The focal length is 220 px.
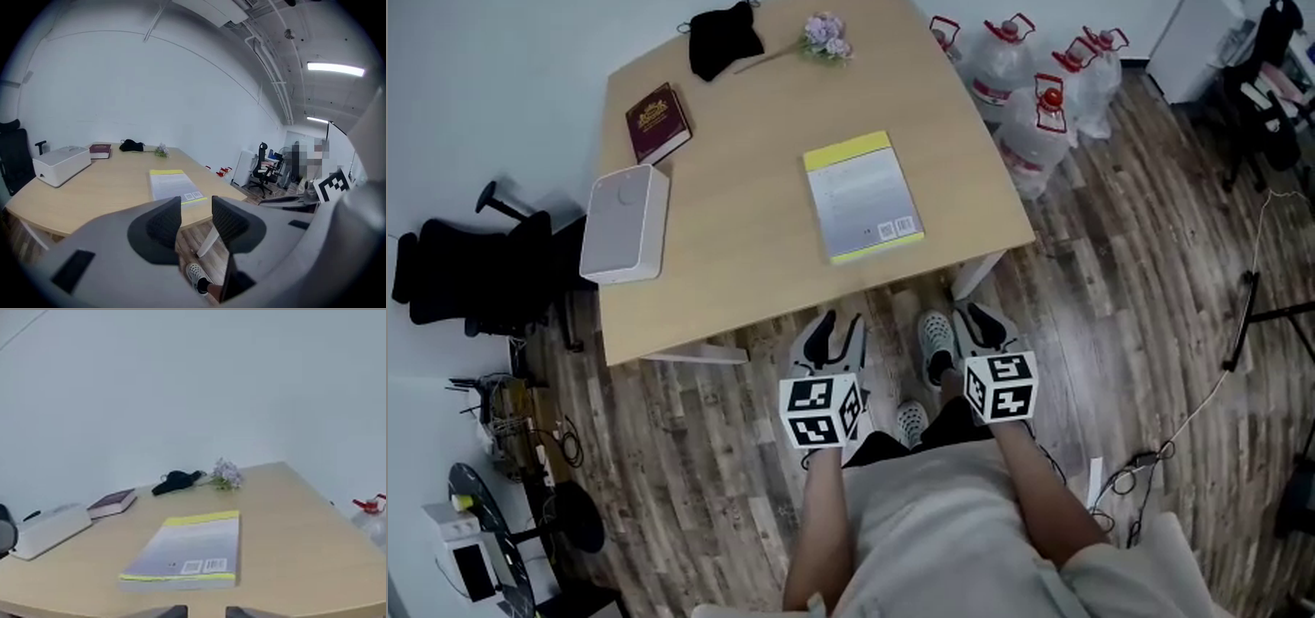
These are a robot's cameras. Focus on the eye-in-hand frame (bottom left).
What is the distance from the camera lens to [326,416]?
100.1 centimetres

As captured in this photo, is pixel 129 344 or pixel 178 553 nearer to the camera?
pixel 178 553

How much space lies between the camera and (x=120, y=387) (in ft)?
4.034

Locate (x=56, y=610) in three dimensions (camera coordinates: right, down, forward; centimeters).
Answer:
(-22.6, 22.4, 27.3)

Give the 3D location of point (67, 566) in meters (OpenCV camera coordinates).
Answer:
(-0.291, 0.221, 0.425)

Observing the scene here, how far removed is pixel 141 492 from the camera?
3.628 ft

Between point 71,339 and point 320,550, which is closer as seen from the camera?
point 320,550

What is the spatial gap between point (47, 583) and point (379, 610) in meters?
0.558

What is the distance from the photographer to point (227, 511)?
1.697ft

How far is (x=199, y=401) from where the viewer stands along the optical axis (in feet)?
3.754

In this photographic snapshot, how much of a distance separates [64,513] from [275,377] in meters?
1.082

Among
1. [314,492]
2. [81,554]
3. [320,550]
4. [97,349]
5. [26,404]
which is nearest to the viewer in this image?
[320,550]

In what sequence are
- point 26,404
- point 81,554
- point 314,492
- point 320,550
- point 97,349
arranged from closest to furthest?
point 320,550 < point 81,554 < point 314,492 < point 97,349 < point 26,404

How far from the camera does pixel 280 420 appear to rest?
3.487 ft

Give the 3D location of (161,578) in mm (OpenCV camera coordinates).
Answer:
(-50, 168, 294)

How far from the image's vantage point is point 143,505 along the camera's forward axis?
0.820m

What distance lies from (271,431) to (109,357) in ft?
3.297

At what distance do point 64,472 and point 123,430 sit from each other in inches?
21.83

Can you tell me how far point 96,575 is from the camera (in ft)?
1.202

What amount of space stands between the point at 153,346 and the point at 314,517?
116.0cm

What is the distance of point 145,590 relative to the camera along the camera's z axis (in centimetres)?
29.0

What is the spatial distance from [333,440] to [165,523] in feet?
3.153
